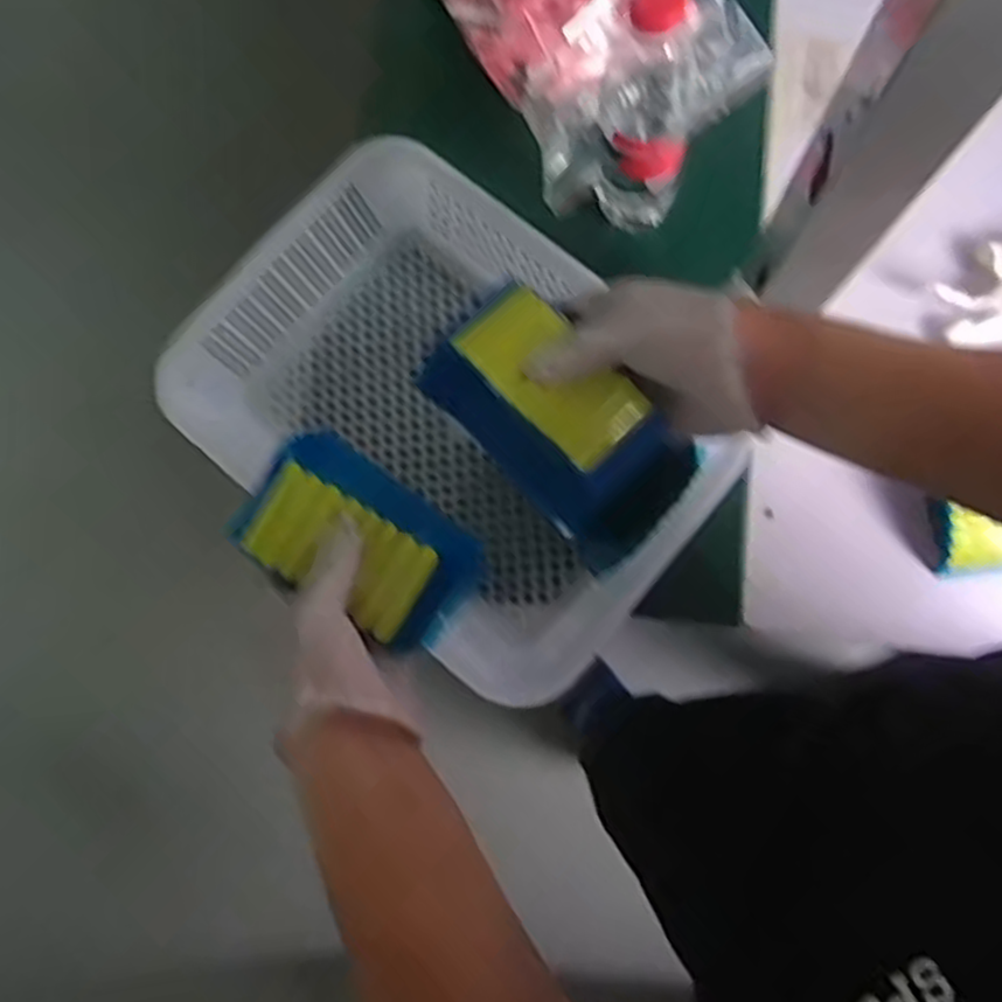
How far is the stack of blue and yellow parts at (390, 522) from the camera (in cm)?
43.3
